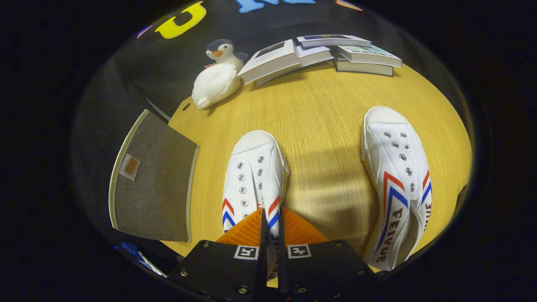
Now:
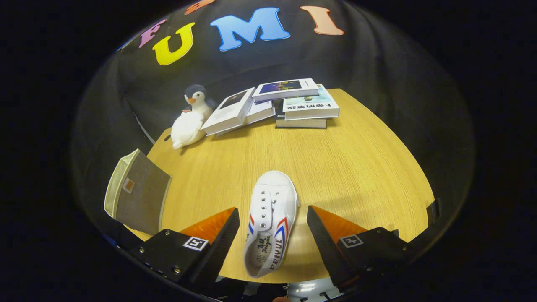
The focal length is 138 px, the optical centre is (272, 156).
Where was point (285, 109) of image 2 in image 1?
[348, 51]
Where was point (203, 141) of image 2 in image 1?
[239, 94]
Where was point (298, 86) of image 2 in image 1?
[347, 38]
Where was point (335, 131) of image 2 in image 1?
[401, 81]
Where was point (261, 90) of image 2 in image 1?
[306, 39]
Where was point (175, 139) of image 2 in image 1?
[199, 96]
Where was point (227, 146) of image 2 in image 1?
[280, 91]
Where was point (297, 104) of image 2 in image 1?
[358, 50]
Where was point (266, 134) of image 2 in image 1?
[329, 76]
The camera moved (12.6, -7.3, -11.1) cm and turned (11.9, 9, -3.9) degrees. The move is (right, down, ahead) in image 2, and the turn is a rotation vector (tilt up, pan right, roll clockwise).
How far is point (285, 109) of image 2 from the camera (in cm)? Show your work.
Match in image 1: (348, 51)
Lens distortion: too large to triangulate
Estimated depth ≈ 38.5 cm
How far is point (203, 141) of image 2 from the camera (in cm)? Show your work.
Match in image 1: (239, 94)
Lens distortion: too large to triangulate
Estimated depth ≈ 48.5 cm
